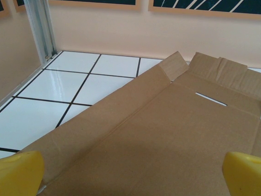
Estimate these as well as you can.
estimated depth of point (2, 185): 0.07 metres
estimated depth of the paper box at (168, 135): 0.25 metres
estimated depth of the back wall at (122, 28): 0.45 metres
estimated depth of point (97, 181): 0.20 metres
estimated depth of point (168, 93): 0.33 metres
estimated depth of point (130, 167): 0.21 metres
